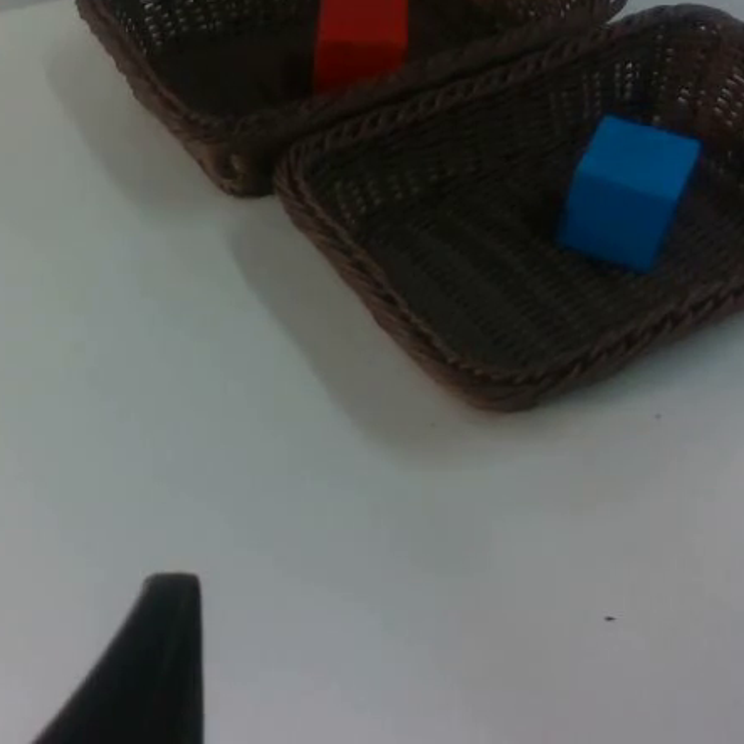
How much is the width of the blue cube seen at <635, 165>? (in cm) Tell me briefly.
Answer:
Somewhere near 4.9 cm.
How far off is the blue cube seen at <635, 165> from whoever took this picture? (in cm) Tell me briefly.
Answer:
That's 50.5 cm.
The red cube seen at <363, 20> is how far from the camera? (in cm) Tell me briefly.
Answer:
58.9 cm or so.
